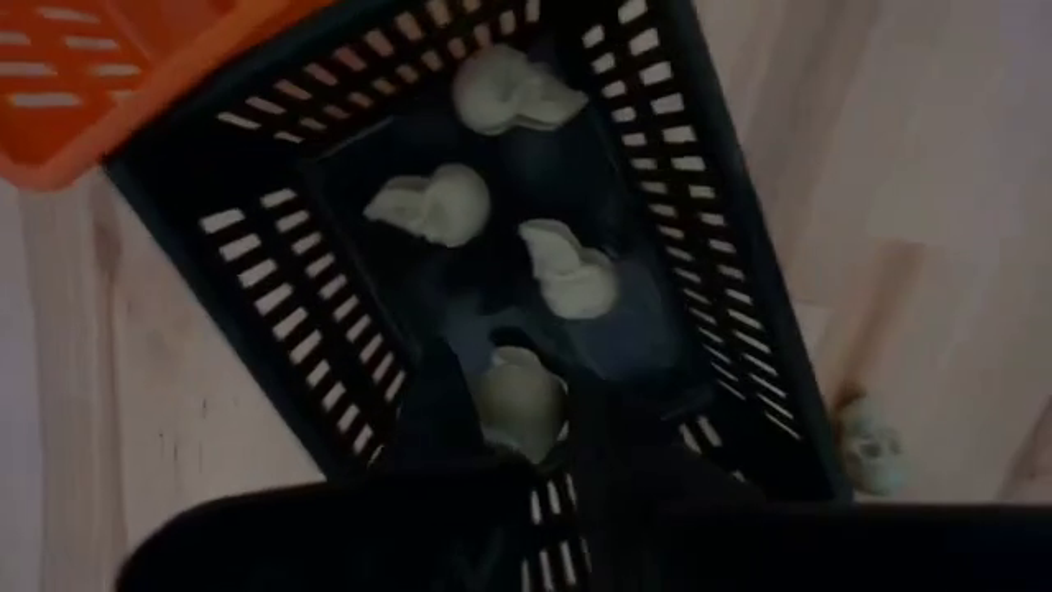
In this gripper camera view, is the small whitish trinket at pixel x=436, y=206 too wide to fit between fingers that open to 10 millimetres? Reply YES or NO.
YES
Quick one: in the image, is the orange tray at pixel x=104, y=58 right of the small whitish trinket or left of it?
Left
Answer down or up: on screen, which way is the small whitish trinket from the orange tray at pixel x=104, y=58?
Down
